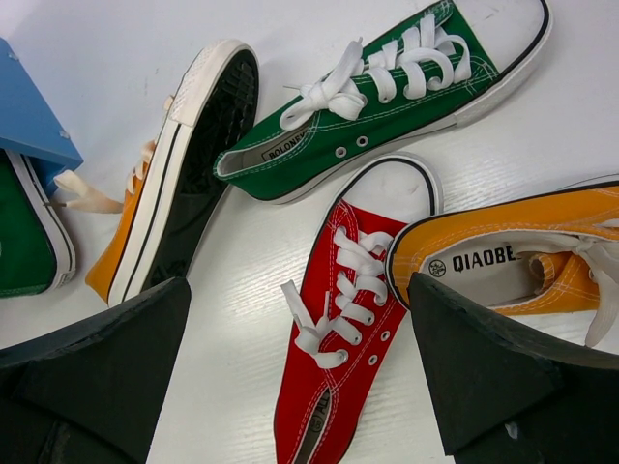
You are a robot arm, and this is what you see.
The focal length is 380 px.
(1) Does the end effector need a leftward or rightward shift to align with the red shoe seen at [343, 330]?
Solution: right
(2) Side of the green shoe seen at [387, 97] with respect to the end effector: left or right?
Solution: right
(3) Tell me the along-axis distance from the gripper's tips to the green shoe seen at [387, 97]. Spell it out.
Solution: fifteen centimetres
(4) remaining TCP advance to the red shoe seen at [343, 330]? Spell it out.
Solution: three centimetres
